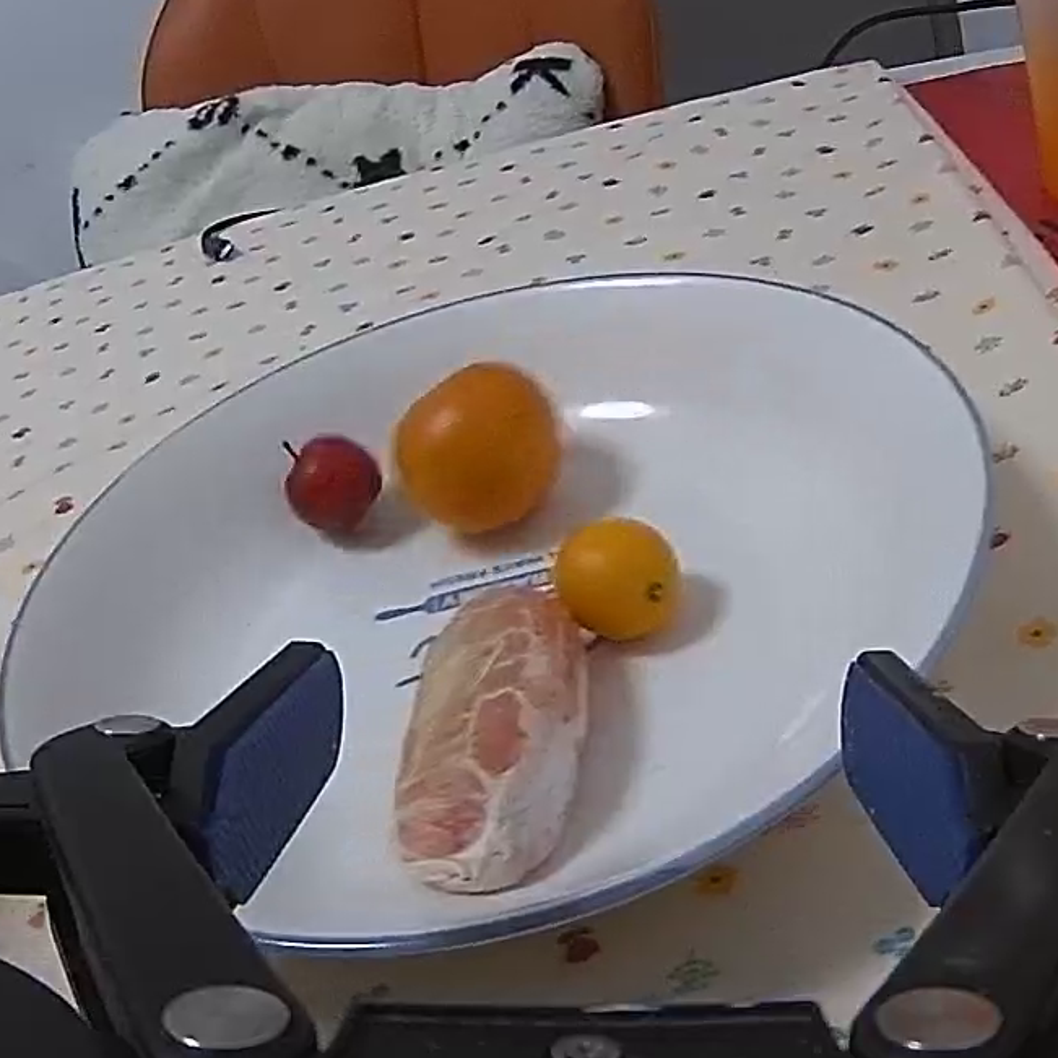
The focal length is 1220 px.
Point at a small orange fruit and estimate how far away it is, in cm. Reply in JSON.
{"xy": [618, 577], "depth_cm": 23.7}
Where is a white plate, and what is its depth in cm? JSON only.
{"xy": [797, 411], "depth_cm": 27.7}
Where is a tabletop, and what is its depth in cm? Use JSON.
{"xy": [715, 151], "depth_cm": 50.4}
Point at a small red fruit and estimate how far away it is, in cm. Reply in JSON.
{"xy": [333, 481], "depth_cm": 29.1}
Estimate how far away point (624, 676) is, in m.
0.238
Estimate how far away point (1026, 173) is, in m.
0.422
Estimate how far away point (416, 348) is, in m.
0.325
